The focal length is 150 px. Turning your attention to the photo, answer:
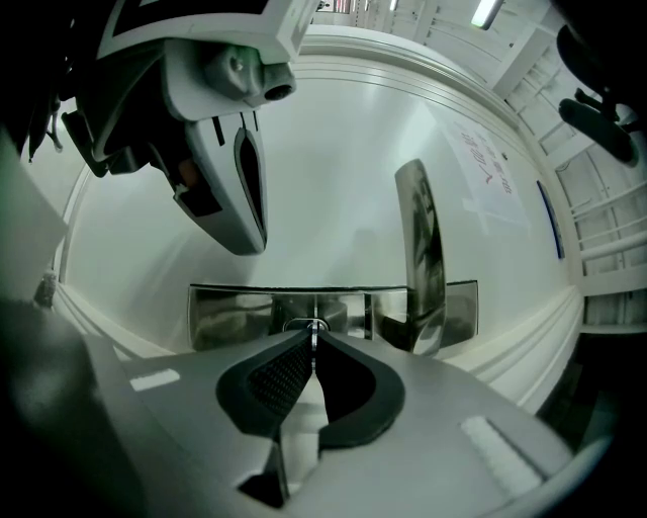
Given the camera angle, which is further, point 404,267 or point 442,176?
point 442,176

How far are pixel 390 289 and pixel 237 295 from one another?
150mm

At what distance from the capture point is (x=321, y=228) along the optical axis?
152 mm

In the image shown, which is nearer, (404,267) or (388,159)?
(404,267)

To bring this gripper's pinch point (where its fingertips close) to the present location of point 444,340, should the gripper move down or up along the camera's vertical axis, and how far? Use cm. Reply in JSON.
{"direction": "down", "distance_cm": 4.0}

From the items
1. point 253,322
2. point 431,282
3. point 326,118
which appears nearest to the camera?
point 431,282

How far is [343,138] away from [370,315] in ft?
0.724

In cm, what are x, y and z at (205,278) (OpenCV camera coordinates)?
(-12.4, 2.4, 13.8)

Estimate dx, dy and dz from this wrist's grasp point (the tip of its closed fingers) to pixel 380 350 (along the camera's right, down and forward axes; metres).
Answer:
(0.038, -0.002, -0.035)

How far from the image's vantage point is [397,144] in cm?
18.0

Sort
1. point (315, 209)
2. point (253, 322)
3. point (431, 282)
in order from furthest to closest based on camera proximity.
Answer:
point (315, 209)
point (253, 322)
point (431, 282)

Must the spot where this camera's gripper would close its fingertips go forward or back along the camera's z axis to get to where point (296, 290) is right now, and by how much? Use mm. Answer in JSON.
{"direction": "forward", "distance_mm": 33}

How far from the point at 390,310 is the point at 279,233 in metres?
0.133

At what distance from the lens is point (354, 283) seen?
14.3cm

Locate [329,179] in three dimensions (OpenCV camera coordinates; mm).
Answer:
(7, -87, 163)

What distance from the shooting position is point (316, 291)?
0.139m

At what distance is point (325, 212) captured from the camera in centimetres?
15.6

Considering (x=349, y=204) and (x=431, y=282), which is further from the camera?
(x=349, y=204)

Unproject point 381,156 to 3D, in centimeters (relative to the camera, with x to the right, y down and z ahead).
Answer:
(7.8, -13.1, 17.3)

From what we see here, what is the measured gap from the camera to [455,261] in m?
0.150

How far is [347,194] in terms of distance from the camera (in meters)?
0.160

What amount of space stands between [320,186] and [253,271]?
11.6cm

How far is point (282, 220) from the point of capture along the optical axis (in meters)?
0.153

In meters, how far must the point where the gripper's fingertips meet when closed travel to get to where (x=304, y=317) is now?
0.022

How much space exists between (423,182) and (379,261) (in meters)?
0.084

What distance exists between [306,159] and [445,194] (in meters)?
0.189

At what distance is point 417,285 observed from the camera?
83 millimetres
